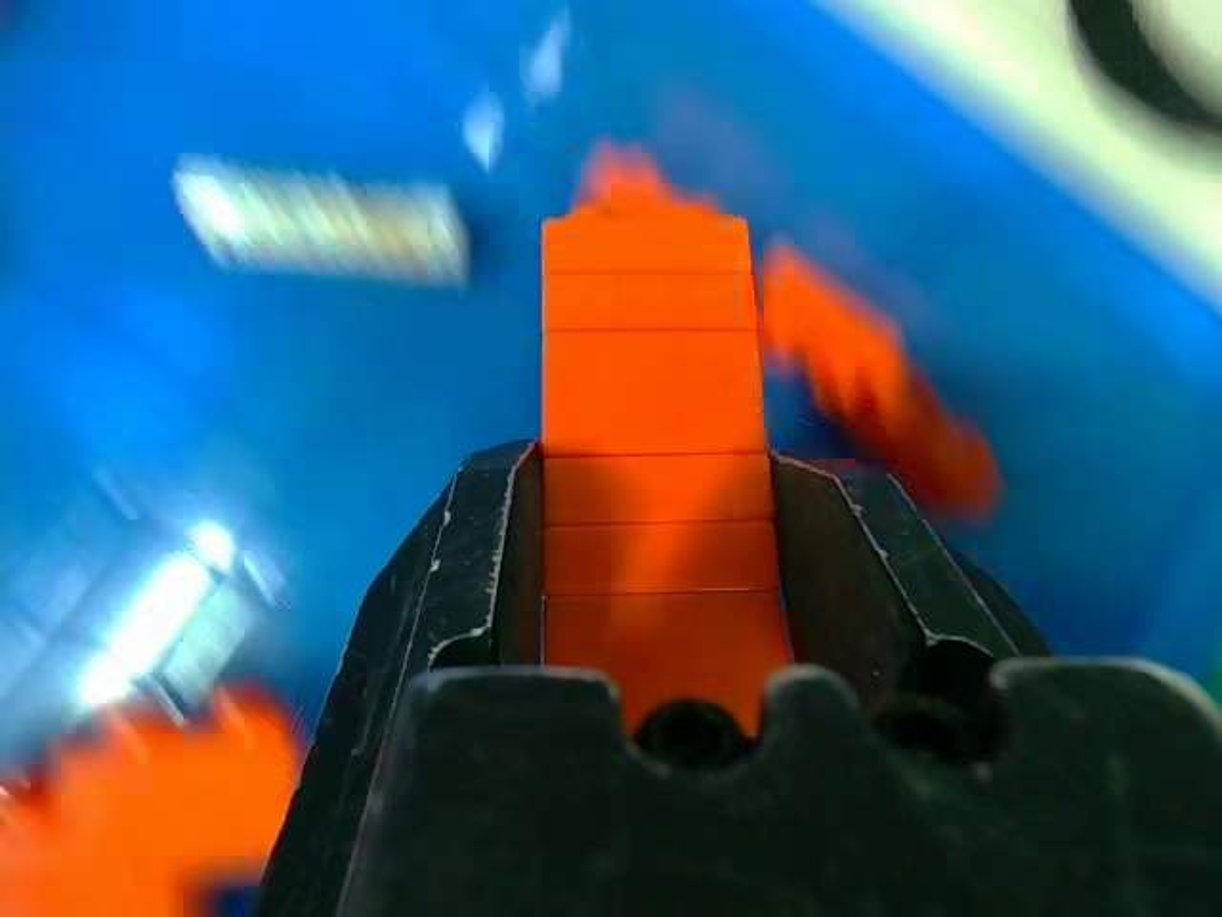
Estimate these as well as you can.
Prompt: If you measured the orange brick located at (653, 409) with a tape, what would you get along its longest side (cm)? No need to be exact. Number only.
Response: 3

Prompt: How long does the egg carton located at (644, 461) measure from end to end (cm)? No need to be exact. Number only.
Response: egg carton not found

